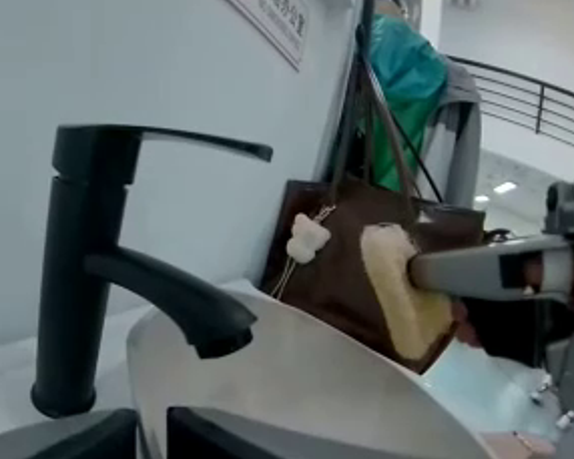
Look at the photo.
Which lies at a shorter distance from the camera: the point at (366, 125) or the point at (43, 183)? the point at (43, 183)
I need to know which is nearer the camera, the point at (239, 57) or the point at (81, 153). the point at (81, 153)
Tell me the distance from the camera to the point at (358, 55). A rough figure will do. 61 cm
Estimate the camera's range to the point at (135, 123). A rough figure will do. 25 cm
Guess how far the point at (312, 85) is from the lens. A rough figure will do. 57 cm
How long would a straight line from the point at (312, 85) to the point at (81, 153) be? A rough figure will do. 53 cm
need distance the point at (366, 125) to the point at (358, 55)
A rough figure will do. 14 cm
